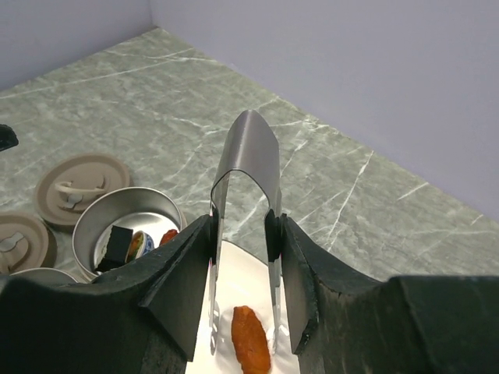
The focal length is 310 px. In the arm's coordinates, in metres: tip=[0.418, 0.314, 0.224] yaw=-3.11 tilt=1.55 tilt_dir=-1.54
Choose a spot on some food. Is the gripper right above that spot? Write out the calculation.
Food: at (246, 330)
Where the gripper would land: (239, 322)
Offset right in the picture ≈ 0.007 m
Offset up in the picture ≈ -0.006 m
Picture right, in the arm's axes = (cos(yaw), sin(yaw)) = (cos(-3.11), sin(-3.11)) = (-1.000, -0.032)
Picture up, in the arm's axes = (-sin(yaw), cos(yaw)) = (0.032, -1.000)
Move = offset right × picture right + offset up × picture up = 0.007 × (-1.000, -0.032) + (-0.006) × (0.032, -1.000) = (-0.007, 0.006) m
Target = tip + move = (0.418, 0.314) + (-0.007, 0.006) = (0.411, 0.320) m
Length of the move = √((-0.007)² + 0.006²) = 0.009 m
Lined up (within 0.02 m)? 0.009 < 0.02, so yes
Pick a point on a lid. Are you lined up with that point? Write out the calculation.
Lid: at (82, 178)
Where the gripper would land: (239, 322)
Offset right in the picture ≈ -0.213 m
Offset up in the picture ≈ 0.174 m
Picture right, in the arm's axes = (cos(yaw), sin(yaw)) = (cos(-3.11), sin(-3.11)) = (-1.000, -0.032)
Picture up, in the arm's axes = (-sin(yaw), cos(yaw)) = (0.032, -1.000)
Move = offset right × picture right + offset up × picture up = -0.213 × (-1.000, -0.032) + 0.174 × (0.032, -1.000) = (0.219, -0.167) m
Target = tip + move = (0.418, 0.314) + (0.219, -0.167) = (0.637, 0.147) m
Length of the move = √(0.219² + (-0.167)²) = 0.275 m
Lined up (within 0.02 m)? 0.275 ≥ 0.02, so no
